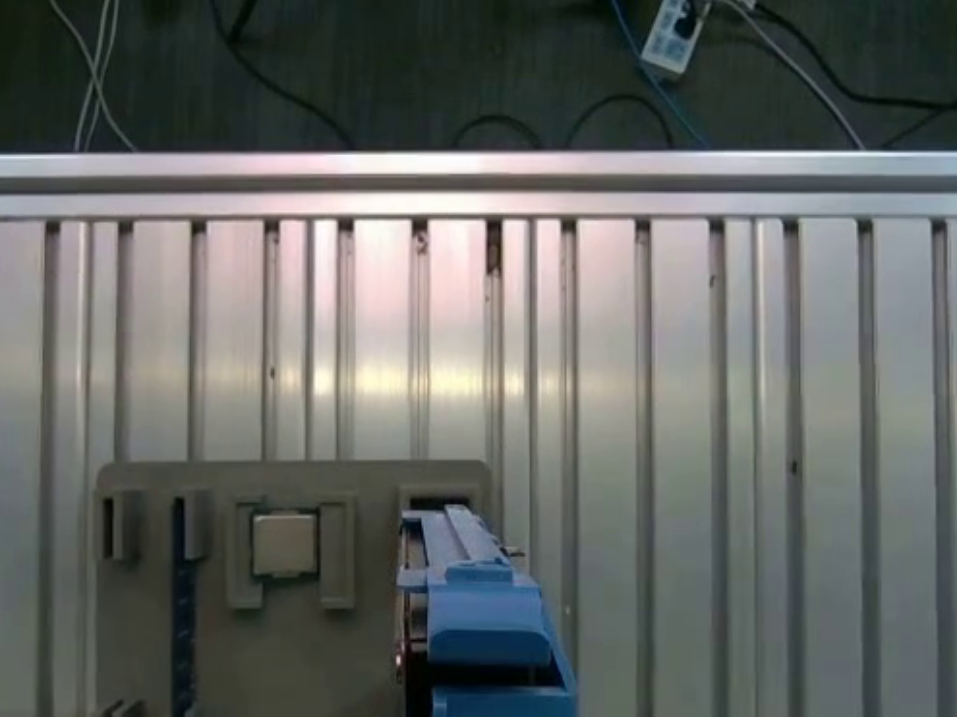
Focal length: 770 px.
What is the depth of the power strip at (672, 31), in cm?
127.2
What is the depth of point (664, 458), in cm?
40.9
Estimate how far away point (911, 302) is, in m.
0.410
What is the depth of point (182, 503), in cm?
38.4
